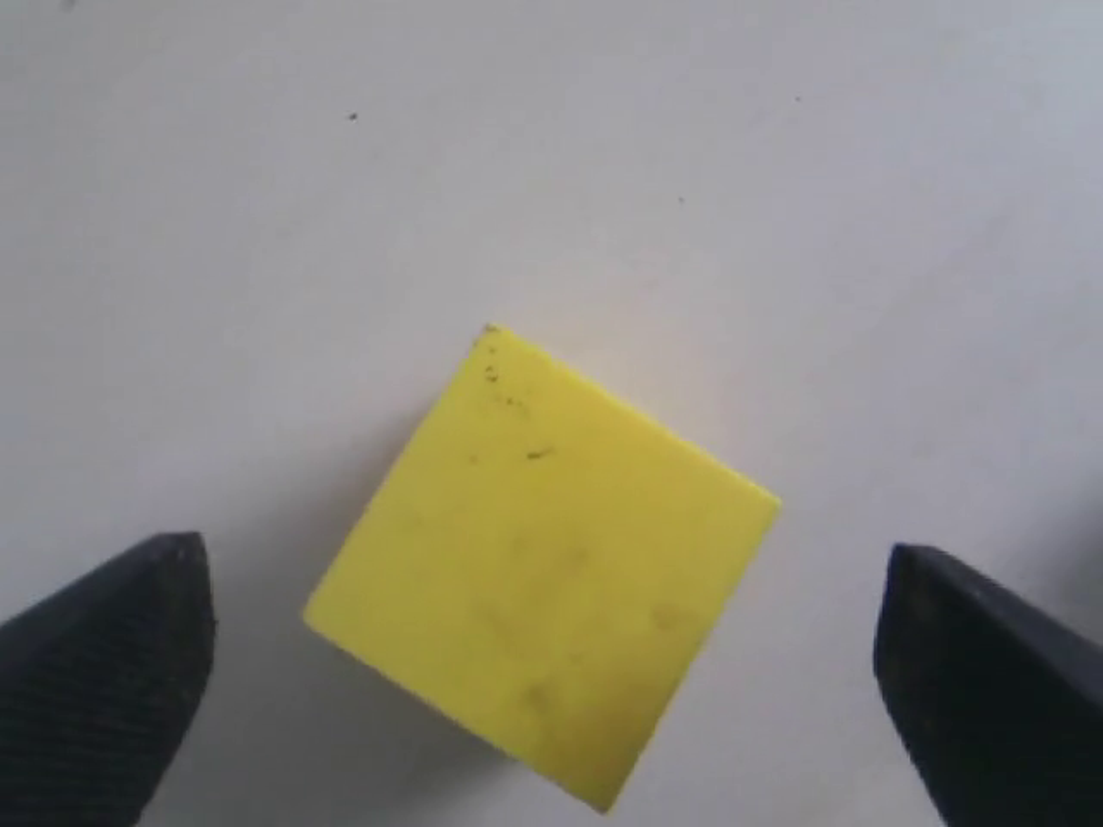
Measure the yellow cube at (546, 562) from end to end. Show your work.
Physical size ~ 5.8 cm
Endpoints: (451, 716), (639, 413)
Size in pixels = sqrt((639 - 451)**2 + (716 - 413)**2) = 357 px
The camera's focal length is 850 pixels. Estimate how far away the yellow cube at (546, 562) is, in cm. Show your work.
Depth = focal length * physical size / size in pixels = 850 * 5.8 / 357 = 13.8 cm
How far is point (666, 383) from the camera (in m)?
0.207
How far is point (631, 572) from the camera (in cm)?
14.1
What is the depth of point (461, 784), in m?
0.197
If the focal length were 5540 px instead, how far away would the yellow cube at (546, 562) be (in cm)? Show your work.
Depth = focal length * physical size / size in pixels = 5540 * 5.8 / 357 = 90.0 cm
